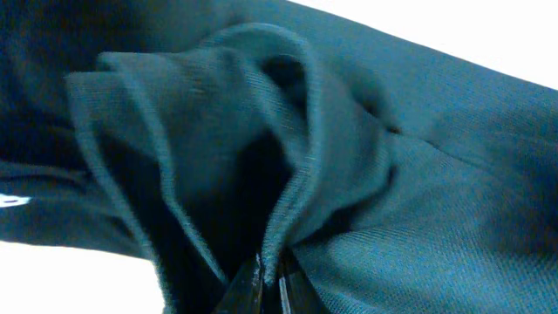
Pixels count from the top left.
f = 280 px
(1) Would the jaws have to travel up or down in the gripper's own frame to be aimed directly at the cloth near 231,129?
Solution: up
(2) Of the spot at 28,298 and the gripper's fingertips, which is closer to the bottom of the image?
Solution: the spot at 28,298
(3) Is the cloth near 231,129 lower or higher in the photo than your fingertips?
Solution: higher
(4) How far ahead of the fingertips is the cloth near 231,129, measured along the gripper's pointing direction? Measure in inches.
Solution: 1.1
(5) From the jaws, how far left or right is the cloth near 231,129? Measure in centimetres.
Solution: 1.7 to the left
